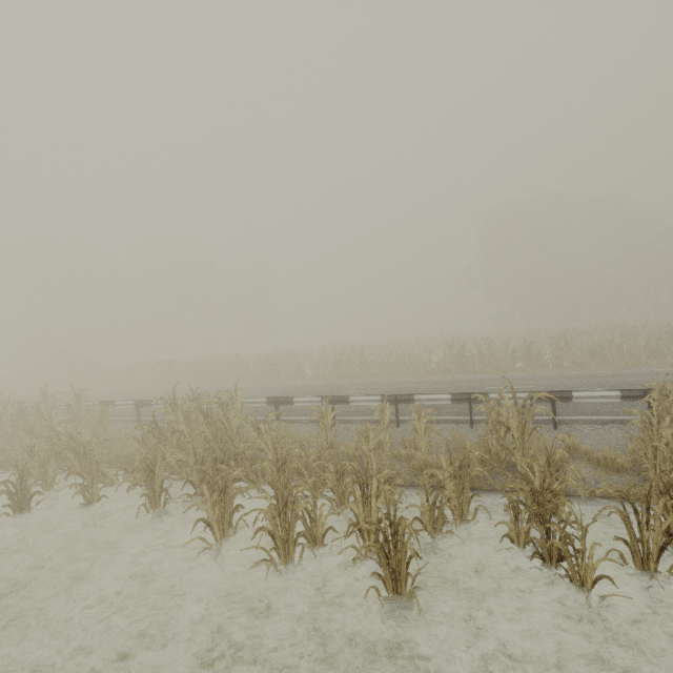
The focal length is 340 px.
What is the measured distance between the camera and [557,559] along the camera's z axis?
4.28 meters

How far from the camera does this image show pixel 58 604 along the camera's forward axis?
5.23 metres

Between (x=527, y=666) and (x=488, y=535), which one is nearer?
(x=527, y=666)

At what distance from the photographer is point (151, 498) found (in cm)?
671

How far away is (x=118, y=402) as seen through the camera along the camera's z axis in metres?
13.8

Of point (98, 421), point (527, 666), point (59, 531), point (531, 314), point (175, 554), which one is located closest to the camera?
point (527, 666)

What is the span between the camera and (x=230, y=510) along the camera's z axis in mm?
6016

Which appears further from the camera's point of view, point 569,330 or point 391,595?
point 569,330

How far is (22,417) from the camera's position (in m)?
12.4

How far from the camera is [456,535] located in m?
5.54

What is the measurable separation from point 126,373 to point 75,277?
22975mm

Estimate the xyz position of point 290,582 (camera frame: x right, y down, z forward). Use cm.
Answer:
(-67, 361, 495)

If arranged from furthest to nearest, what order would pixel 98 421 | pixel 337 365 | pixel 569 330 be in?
pixel 569 330 > pixel 337 365 > pixel 98 421

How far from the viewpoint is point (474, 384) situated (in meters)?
13.9

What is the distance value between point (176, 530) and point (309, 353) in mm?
22189

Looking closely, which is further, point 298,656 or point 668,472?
point 668,472

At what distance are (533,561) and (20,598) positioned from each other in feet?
26.9
